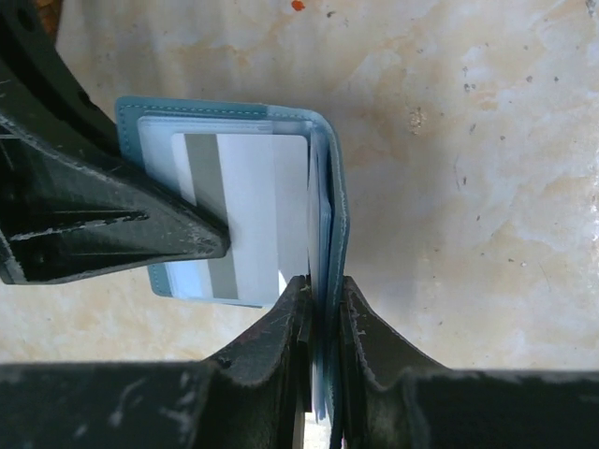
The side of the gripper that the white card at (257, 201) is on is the left.
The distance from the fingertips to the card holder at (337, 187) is 4 centimeters.
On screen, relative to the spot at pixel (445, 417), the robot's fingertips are higher.
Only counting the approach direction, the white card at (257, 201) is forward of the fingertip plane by 4 centimeters.
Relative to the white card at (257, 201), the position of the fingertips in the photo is lower.
